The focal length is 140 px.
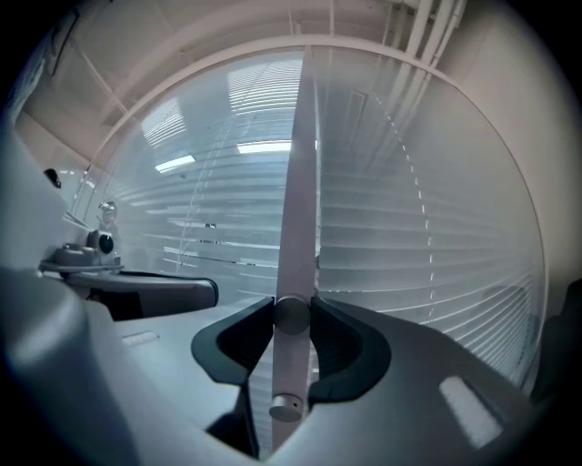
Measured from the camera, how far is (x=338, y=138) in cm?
18.7

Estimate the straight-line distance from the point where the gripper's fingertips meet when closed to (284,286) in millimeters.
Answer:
7

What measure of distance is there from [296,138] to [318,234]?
0.108 m

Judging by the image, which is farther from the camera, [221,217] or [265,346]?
[221,217]

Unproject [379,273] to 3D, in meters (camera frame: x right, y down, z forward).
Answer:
(0.097, 0.048, 0.134)

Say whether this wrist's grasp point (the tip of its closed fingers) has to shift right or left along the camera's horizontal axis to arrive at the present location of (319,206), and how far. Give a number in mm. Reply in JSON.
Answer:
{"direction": "right", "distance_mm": 39}

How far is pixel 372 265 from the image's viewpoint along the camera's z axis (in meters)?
0.137

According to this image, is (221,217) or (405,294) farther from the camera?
(221,217)

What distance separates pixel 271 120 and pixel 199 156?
0.155 meters

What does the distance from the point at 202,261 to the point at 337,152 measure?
24.2 cm

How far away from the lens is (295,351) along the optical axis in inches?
3.77

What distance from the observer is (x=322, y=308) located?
8.4cm

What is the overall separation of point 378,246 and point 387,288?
49mm

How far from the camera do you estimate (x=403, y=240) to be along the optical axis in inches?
5.58

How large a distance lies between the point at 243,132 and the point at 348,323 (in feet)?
1.013

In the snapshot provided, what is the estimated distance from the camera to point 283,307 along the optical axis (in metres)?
0.100

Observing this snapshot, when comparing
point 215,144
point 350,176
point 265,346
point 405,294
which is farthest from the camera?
point 215,144

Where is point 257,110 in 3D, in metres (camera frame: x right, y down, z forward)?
(-0.073, -0.258, 0.236)

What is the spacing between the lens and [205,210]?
0.599ft

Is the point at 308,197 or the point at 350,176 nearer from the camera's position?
the point at 308,197

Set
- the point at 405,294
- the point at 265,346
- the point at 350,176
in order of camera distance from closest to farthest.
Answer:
the point at 265,346, the point at 405,294, the point at 350,176

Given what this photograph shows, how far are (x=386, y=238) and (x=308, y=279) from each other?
0.361 feet

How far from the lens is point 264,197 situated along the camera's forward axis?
0.584 ft

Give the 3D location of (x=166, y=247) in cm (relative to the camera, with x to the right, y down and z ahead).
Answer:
(-19.9, 2.7, 17.3)

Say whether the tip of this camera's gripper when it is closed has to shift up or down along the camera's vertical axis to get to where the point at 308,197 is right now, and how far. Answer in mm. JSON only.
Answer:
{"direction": "up", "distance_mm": 83}

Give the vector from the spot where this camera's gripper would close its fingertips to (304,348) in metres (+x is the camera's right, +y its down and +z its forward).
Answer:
(0.017, 0.048, -0.010)

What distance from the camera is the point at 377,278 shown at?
0.133 meters
